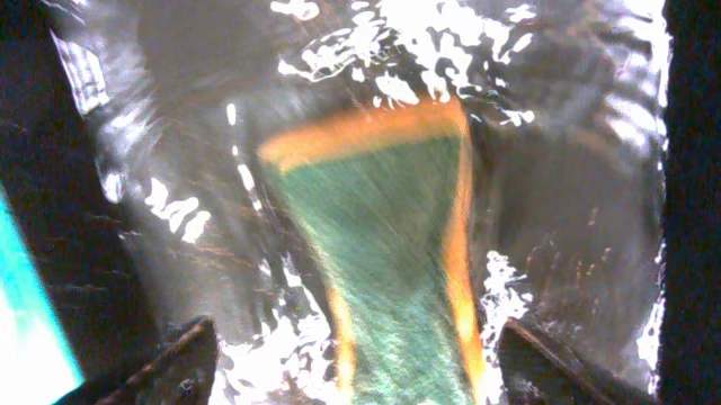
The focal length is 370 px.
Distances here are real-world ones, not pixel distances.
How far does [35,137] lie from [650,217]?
7.19 inches

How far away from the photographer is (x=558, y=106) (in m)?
0.10

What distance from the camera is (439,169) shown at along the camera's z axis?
0.373ft

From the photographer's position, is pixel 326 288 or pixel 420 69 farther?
pixel 326 288

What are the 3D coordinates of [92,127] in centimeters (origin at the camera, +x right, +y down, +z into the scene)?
(-8.7, -2.4, 11.9)

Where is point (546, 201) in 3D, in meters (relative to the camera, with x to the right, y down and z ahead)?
(0.059, 0.000, 0.113)

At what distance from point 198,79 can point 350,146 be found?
0.171 ft

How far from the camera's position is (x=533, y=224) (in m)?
0.12

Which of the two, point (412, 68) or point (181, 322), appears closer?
point (412, 68)

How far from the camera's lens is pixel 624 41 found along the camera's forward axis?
99mm

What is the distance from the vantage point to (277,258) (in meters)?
0.13

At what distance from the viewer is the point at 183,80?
115 millimetres

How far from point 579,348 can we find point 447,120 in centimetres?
9.2

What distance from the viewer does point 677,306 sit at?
0.11 metres

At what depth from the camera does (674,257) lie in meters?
0.11

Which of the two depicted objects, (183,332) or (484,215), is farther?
(484,215)

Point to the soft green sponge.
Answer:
(383, 226)
